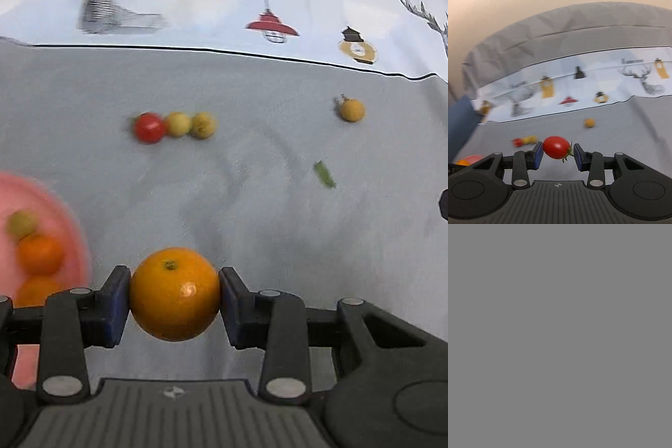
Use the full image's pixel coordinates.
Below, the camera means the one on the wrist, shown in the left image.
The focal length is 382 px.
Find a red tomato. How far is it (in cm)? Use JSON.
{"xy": [150, 126], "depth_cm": 37.4}
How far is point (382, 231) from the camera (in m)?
0.345
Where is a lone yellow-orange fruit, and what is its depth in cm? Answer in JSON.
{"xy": [351, 109], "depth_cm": 41.9}
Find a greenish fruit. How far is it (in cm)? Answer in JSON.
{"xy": [22, 224], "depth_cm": 29.4}
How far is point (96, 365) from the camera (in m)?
0.259
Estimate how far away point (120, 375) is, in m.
0.257
